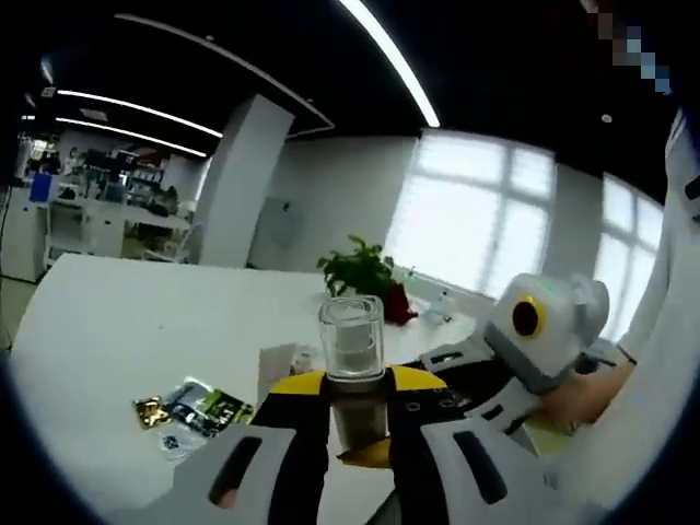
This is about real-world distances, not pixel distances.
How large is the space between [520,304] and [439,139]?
300.9 centimetres

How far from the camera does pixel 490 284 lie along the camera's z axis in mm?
2113

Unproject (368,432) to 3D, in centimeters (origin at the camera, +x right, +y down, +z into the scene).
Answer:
(0.8, 9.5, 10.4)

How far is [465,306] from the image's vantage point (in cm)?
219.4

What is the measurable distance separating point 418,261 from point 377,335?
255.7 cm

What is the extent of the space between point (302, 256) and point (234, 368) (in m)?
2.960

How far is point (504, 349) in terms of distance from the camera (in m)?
0.134

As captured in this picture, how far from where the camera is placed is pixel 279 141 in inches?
111.66

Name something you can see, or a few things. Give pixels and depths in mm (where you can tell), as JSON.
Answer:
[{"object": "plant", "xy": [359, 268], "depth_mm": 1048}, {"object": "table", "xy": [131, 329]}]

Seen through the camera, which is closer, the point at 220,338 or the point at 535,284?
the point at 535,284

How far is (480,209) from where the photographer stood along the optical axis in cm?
221.6

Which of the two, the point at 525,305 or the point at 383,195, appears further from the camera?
the point at 383,195

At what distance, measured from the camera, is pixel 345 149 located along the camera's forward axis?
317.2 centimetres

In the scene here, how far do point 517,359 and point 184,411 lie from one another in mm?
451

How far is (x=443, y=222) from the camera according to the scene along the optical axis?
95.80 inches

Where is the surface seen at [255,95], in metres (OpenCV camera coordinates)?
(-1.315, -2.208, 2.277)

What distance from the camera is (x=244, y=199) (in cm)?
276.9

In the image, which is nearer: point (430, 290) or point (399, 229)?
point (430, 290)
